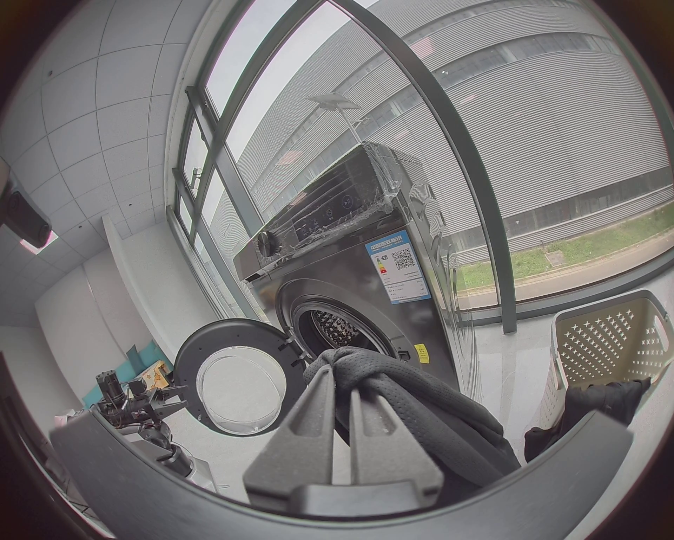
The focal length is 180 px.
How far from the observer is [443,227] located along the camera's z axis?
0.452m

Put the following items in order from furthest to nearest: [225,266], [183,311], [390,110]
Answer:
[183,311] > [225,266] > [390,110]

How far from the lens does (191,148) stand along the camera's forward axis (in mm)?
1634

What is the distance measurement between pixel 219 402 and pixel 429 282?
696 millimetres

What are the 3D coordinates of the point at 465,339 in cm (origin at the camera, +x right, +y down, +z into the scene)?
(31.6, 17.4, 37.9)

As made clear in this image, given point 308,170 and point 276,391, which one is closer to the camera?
point 276,391

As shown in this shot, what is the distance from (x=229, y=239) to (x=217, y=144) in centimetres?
110.6

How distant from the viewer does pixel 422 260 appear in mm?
236

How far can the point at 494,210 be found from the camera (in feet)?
1.627

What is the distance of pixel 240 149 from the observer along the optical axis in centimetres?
125.8

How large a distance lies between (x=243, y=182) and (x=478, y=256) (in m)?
1.769

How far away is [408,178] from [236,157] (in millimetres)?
1682

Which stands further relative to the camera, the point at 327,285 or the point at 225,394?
the point at 225,394

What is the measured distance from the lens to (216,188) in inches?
67.89

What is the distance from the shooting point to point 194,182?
6.051ft

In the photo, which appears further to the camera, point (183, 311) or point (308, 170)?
point (183, 311)

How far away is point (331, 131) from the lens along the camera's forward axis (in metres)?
0.823

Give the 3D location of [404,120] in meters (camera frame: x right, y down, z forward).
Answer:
(0.282, -0.638, 0.616)

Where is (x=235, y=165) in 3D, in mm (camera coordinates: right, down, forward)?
(-920, -938, 1374)

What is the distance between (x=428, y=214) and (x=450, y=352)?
0.261m

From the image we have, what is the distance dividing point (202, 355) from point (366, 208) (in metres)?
0.612

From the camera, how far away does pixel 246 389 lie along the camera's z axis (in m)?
0.488

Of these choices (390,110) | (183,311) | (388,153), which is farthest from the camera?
(183,311)
